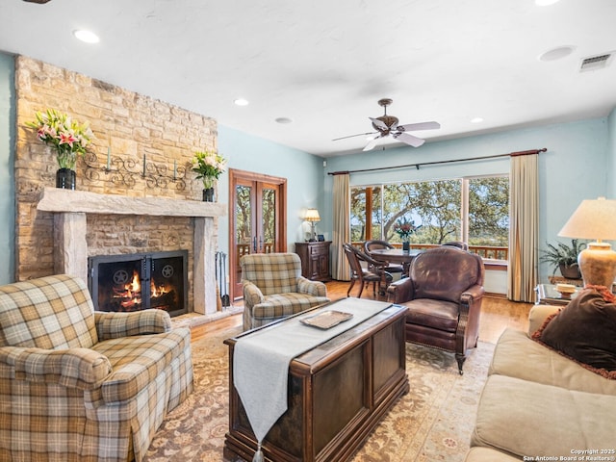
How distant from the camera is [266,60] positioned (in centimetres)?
285

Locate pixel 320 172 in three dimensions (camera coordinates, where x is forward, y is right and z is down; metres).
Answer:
(7.10, 0.30, -1.34)

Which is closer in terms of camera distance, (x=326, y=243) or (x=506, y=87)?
(x=506, y=87)

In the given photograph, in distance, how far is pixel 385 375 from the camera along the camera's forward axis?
211 centimetres

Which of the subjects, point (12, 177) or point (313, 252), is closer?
point (12, 177)

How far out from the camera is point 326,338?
5.71 ft

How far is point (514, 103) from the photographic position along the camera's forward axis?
3900 mm

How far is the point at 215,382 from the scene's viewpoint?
97.6 inches

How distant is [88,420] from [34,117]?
9.32 feet

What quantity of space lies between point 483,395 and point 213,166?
3712mm

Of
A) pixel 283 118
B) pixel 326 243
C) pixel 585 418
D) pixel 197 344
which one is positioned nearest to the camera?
pixel 585 418

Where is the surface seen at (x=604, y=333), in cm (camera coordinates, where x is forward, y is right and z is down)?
(170, 163, 56)

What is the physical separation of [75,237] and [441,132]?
5275 millimetres

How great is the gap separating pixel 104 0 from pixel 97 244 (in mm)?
2353

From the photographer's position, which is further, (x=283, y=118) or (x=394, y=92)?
(x=283, y=118)

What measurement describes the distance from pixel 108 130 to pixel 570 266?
6096mm

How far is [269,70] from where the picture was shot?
3049 millimetres

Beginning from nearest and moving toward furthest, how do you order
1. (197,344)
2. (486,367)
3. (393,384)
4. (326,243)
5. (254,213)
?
(393,384) < (486,367) < (197,344) < (254,213) < (326,243)

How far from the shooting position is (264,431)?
150 cm

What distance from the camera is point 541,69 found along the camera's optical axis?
3023 millimetres

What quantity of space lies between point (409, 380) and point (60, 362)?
2.34 meters

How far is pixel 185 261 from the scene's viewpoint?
13.8ft

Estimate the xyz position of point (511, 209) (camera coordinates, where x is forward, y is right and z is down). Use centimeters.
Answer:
(504, 332, -35)
